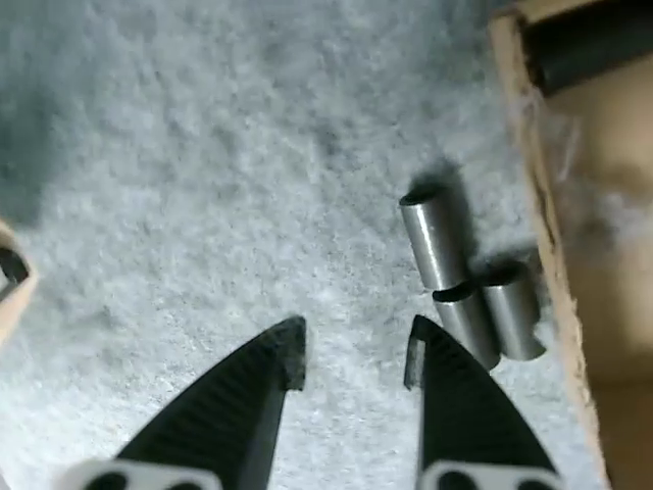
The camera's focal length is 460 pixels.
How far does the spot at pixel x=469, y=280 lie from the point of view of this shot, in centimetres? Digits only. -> 18.6
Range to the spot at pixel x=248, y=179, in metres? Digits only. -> 0.181
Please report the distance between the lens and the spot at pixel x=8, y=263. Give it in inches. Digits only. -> 8.2
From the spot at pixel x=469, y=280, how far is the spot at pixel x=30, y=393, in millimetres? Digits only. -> 229
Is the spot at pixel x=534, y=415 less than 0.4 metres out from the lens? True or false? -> True.
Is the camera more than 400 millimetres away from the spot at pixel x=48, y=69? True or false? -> False.
